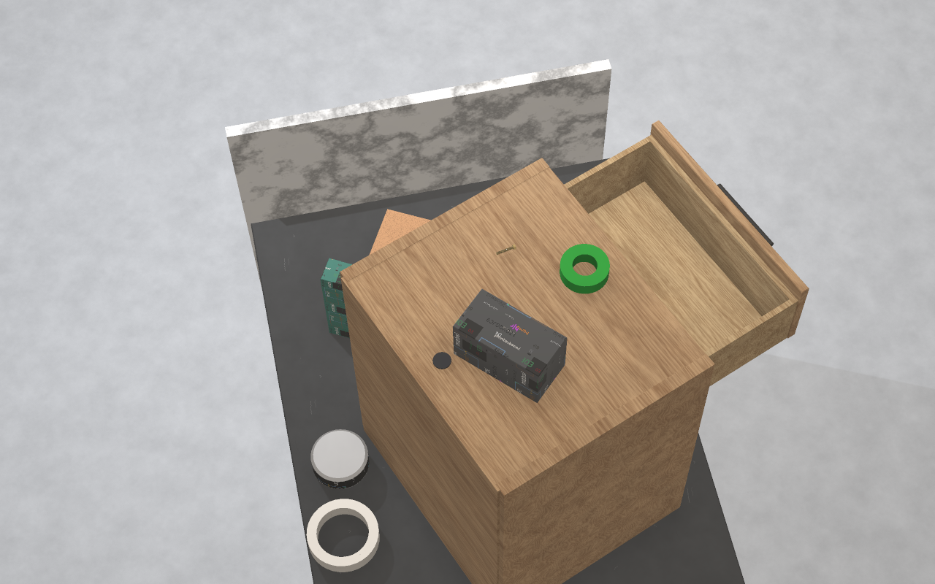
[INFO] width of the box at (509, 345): 0.3 feet
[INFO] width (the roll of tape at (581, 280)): 0.2 feet
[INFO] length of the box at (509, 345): 0.4 feet
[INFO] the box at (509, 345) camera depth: 6.7 feet
